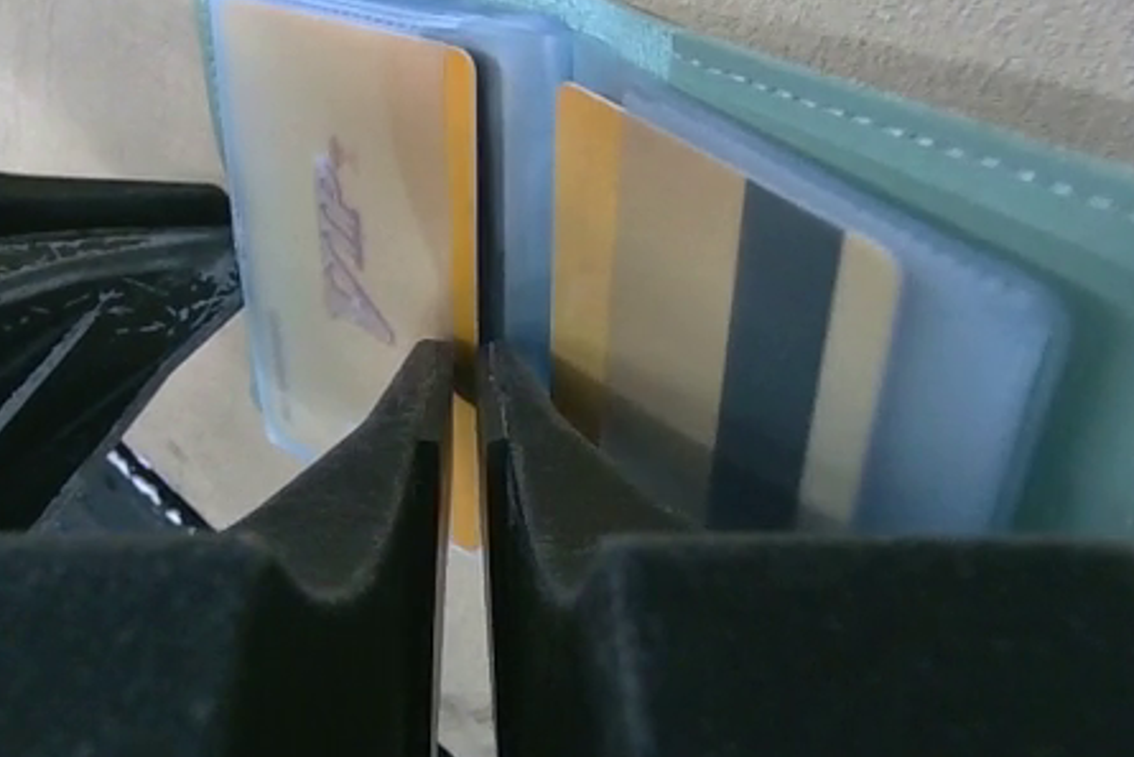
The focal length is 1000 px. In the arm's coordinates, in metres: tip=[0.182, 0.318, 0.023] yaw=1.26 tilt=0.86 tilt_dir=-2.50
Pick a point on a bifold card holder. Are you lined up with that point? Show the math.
Bifold card holder: at (824, 302)
Going straight down, the gripper lands at: (522, 327)
Error right in the picture: about 0.054 m
Error up in the picture: about 0.030 m
Picture right, in the arm's axes = (cos(yaw), sin(yaw)) = (cos(1.26), sin(1.26)) = (0.306, 0.952)
Picture up, in the arm's axes = (-sin(yaw), cos(yaw)) = (-0.952, 0.306)
Move = error right * picture right + error up * picture up = 0.054 * (0.306, 0.952) + 0.030 * (-0.952, 0.306) = (-0.012, 0.061) m
Target = tip + move = (0.182, 0.318) + (-0.012, 0.061) = (0.170, 0.379) m
Distance to move = sqrt((-0.012)^2 + 0.061^2) = 0.062 m
Lined up (within 0.02 m)? 0.062 >= 0.02, so no
